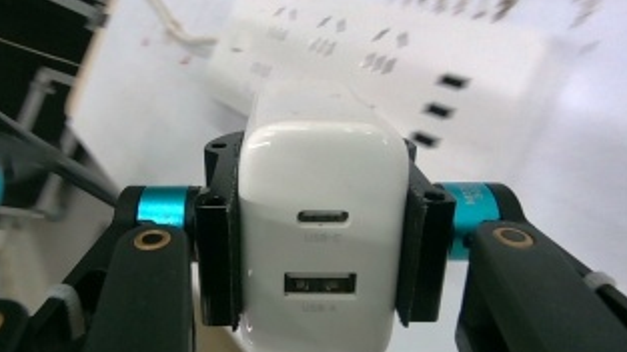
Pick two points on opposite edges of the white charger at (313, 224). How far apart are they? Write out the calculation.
Real span ≈ 3.0 cm
Edges: (243, 224), (401, 224)
Span in pixels = 401 − 243 = 158 px
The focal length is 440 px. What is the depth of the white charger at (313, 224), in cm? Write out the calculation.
Distance from the camera = focal length × real span ÷ span in pixels = 440 × 3.0 ÷ 158 = 8.4 cm
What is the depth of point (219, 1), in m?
0.386
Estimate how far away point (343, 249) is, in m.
0.082
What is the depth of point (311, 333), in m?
0.087
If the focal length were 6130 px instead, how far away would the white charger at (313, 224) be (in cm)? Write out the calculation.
Distance from the camera = focal length × real span ÷ span in pixels = 6130 × 3.0 ÷ 158 = 116.4 cm
